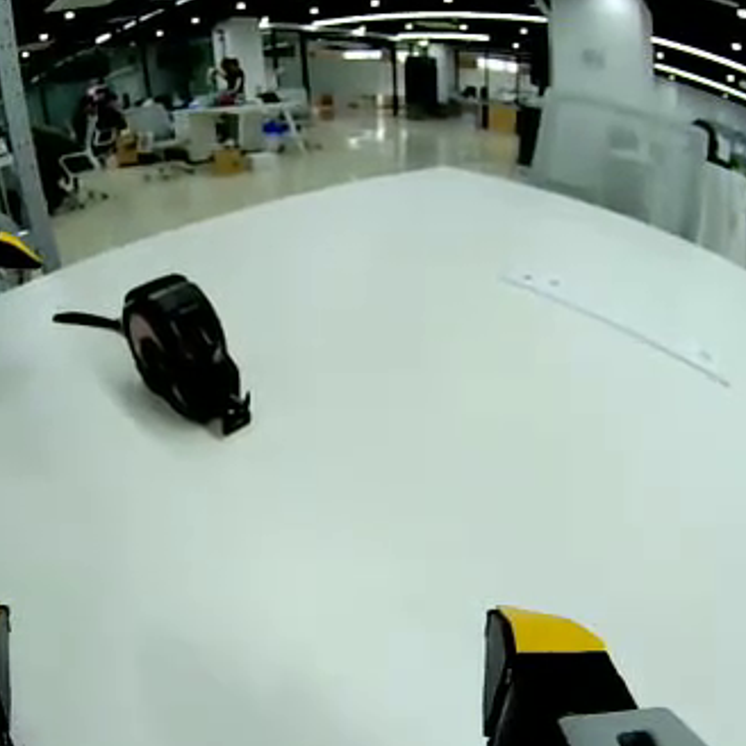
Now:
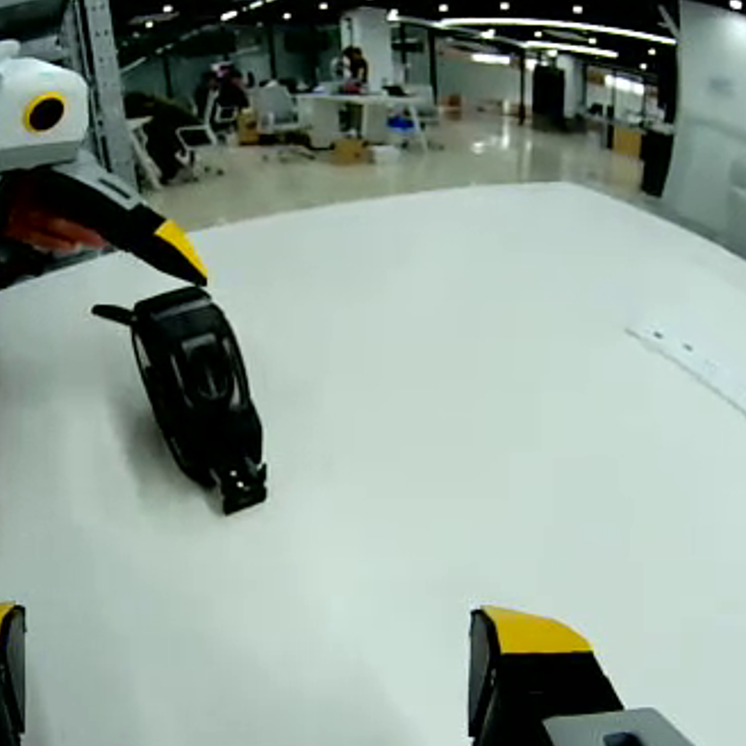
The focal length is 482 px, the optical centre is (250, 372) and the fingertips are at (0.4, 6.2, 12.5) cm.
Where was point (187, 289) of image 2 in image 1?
[165, 278]
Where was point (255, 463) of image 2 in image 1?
[238, 396]
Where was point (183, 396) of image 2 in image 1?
[183, 352]
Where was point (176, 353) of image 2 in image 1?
[174, 319]
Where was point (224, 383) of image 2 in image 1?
[213, 337]
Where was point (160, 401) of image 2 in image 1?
[158, 364]
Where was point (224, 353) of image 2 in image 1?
[209, 316]
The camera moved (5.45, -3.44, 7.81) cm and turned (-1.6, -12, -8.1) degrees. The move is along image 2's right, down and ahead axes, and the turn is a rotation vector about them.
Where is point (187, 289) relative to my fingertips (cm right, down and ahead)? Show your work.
Match in image 1: (165, 278)
Lens distortion: small
Without the rotation = (165, 278) rotated by (1.6, 12, 8.1) degrees = (281, 261)
Shift in x = 281 − 187 = 94 px
Pixels from centre = 281 − 250 = 31 px
Depth = (focal length × move right − pixels from centre × move ahead) ÷ shift = (482 × 5.45 − 31 × 7.81) ÷ 94 = (2626.9 − 242.11) ÷ 94 = 2384.79 ÷ 94 = 25.4 cm
Right of the camera = (x − centre x) × depth ÷ focal length = (187 − 250) × 25.4 ÷ 482 = -3.3 cm
Down from the camera = (y − centre y) × depth ÷ focal length = (289 − 372) × 25.4 ÷ 482 = -4.4 cm
From the fingertips = (right, down, depth) − fingertips = (-3.3, -4.4, 25.4) − (0.4, 6.2, 12.5) = (-3.7, -10.6, 12.9) cm
Is that point where the fingertips would close? no
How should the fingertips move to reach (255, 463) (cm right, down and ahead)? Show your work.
Match in image 1: (238, 396)
Lens distortion: small
Without the rotation = (238, 396) rotated by (1.6, 12, 8.1) degrees = (337, 388)
Shift in x = 337 − 255 = 82 px
Pixels from centre = 337 − 250 = 87 px
Depth = (focal length × move right − pixels from centre × move ahead) ÷ shift = (482 × 5.45 − 87 × 7.81) ÷ 82 = (2626.9 − 679.47) ÷ 82 = 1947.43 ÷ 82 = 23.7 cm
Right of the camera = (x − centre x) × depth ÷ focal length = (255 − 250) × 23.7 ÷ 482 = 0.2 cm
Down from the camera = (y − centre y) × depth ÷ focal length = (463 − 372) × 23.7 ÷ 482 = 4.5 cm
From the fingertips = (right, down, depth) − fingertips = (0.2, 4.5, 23.7) − (0.4, 6.2, 12.5) = (-0.2, -1.7, 11.2) cm
Is that point where the fingertips would close? no
